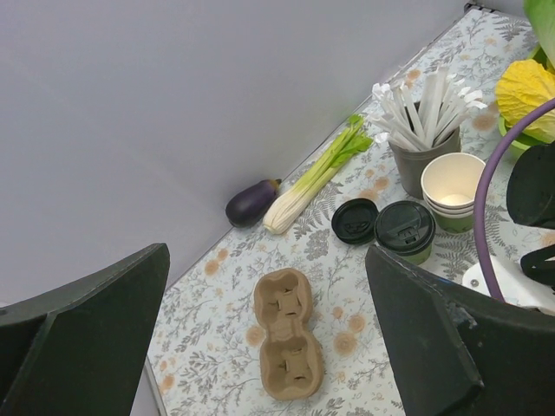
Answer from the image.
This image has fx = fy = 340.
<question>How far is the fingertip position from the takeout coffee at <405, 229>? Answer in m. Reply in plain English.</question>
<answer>Distance is 0.417 meters.</answer>
